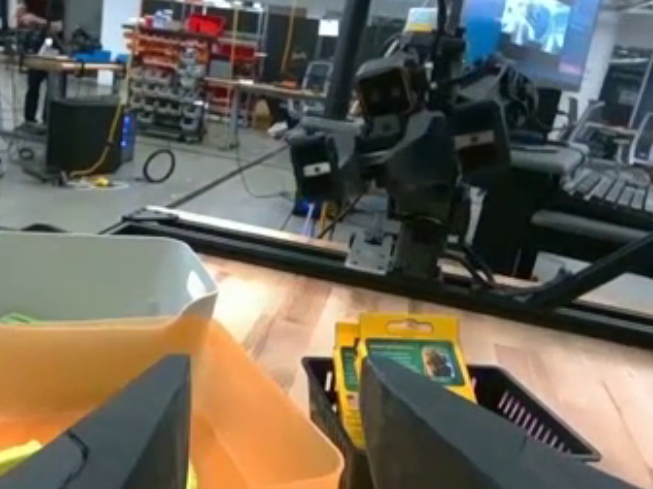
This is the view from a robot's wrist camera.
Please report the distance between the lens and the spot at pixel (102,167). Answer in centimetres. Answer: 354.3 cm.
distance from camera to the spot at pixel (228,356)? Answer in centimetres. Answer: 39.7 cm.
How far does the spot at pixel (418,482) lie from the point of view of this shot? Answer in centimetres. Answer: 8.4 cm.
please estimate depth for the spot at pixel (16,99)
Answer in centimetres. Answer: 369.1 cm.
Need depth of the spot at pixel (514,187) from the camera. Answer in centimetres. Answer: 106.4 cm.
